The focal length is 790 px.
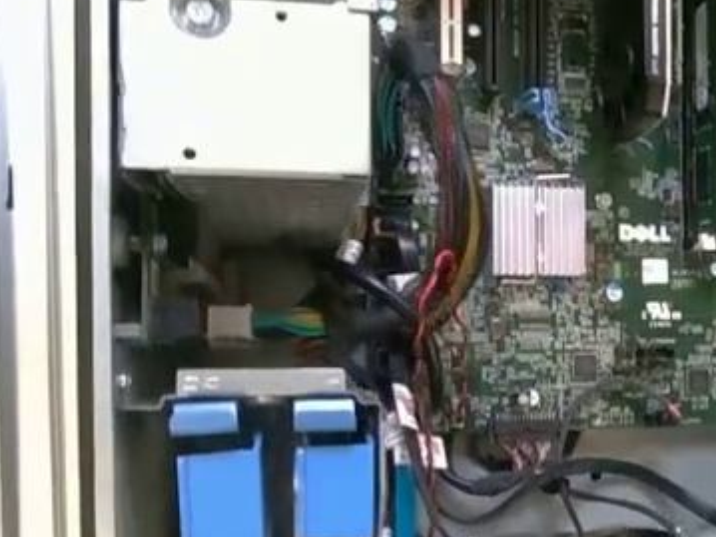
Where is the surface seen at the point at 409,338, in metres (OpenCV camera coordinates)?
(0.020, 0.027, 0.307)

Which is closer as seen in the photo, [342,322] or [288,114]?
[288,114]

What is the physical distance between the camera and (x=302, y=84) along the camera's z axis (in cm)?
21.1

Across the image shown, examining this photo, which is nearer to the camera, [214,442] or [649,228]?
[214,442]

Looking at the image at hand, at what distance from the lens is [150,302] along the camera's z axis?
0.745 feet

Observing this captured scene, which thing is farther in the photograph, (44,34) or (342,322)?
(44,34)

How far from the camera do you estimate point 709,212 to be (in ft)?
1.141

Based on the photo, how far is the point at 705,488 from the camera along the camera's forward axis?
36.7 cm

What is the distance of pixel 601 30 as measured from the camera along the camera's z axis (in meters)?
0.360

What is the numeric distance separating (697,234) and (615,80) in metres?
0.082

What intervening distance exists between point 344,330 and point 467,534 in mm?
127

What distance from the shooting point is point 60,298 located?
36.0cm

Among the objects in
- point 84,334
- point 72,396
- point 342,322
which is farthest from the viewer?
point 72,396

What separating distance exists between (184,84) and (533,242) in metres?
0.192

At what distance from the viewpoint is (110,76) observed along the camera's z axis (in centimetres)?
20.6

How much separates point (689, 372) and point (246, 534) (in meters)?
0.242

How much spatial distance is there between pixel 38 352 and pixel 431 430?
17.1 centimetres

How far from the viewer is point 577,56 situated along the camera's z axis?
370mm

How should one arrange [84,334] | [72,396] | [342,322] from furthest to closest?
[72,396]
[342,322]
[84,334]

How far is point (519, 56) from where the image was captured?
0.368m

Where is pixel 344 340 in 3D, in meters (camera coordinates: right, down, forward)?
(-0.005, 0.027, 0.299)

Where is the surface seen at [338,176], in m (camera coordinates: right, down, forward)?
(-0.005, -0.023, 0.210)

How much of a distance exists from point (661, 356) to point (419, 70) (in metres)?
0.176
